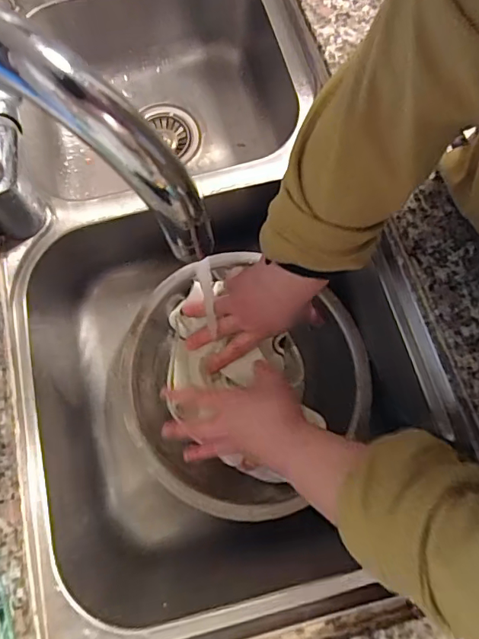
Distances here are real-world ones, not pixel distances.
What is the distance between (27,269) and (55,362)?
6.69 inches

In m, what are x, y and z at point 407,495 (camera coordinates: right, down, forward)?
(0.099, 0.097, 0.336)

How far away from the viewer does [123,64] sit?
2.068ft

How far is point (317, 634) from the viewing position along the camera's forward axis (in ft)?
1.40

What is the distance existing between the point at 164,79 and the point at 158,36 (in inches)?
2.64

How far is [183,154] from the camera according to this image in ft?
2.14

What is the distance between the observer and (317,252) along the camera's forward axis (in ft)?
1.24

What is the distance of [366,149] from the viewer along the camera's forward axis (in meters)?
0.28

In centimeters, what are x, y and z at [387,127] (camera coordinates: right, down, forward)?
(8.6, -11.7, 26.5)

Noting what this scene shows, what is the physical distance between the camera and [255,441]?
1.506 ft

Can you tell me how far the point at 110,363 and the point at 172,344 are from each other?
0.09 metres

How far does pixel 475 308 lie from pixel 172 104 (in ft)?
1.61

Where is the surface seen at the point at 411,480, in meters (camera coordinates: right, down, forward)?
(0.105, 0.091, 0.343)

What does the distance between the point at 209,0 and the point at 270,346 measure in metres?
0.47

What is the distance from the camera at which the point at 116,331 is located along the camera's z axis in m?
0.63

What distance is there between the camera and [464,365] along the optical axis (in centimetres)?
44.4

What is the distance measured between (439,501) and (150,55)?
0.64 metres

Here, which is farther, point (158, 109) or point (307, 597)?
point (158, 109)

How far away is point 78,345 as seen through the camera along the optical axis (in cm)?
61.0
